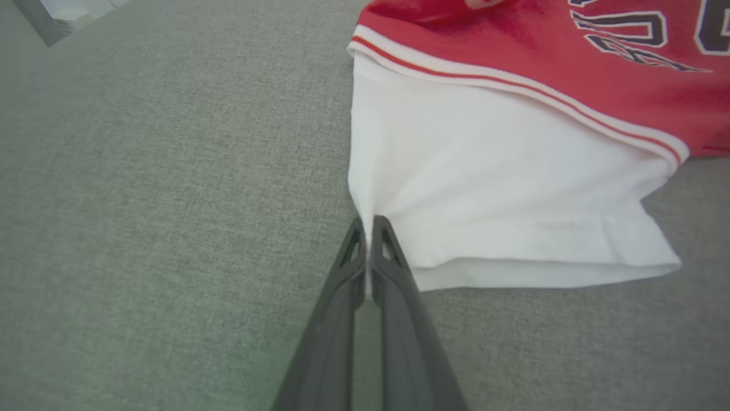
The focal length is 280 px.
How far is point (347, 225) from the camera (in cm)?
10.8
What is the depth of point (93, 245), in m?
0.105
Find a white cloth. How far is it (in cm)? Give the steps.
Pixel: (508, 190)
Edge pixels: (350, 170), (662, 183)
Size in the image = sqrt((662 - 350)^2 + (183 - 170)^2) = 312 px
Real size: about 13.2 cm
Distance from the camera = focal length * real size / size in the image = 280 * 13.2 / 312 = 11.8 cm
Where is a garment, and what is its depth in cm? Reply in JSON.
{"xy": [526, 127], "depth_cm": 12.4}
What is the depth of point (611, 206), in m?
0.107
